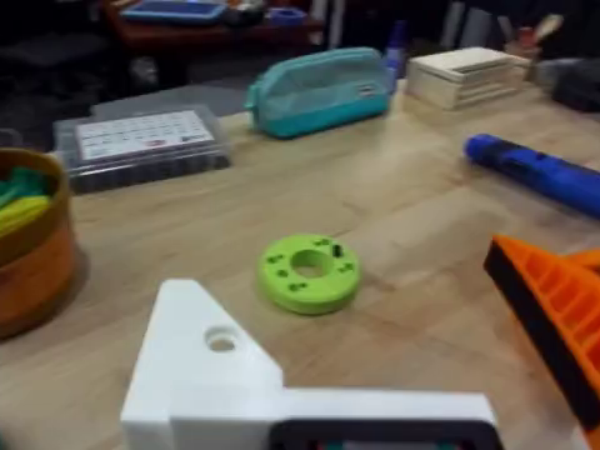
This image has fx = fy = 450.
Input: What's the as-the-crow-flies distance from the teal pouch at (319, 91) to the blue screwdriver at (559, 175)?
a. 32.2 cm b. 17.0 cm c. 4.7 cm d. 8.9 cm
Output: a. 32.2 cm
